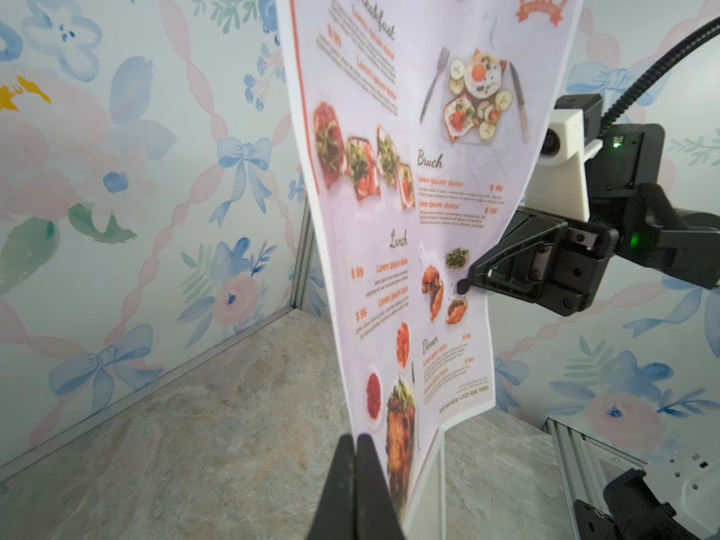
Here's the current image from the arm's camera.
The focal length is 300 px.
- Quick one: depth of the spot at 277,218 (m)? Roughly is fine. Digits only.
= 0.74
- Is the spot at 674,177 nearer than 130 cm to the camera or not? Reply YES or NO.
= YES.
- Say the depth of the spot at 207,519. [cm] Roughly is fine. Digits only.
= 38
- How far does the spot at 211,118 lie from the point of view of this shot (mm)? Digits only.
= 509
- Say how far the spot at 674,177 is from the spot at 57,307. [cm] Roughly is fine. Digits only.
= 99
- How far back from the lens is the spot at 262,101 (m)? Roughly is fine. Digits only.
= 0.59
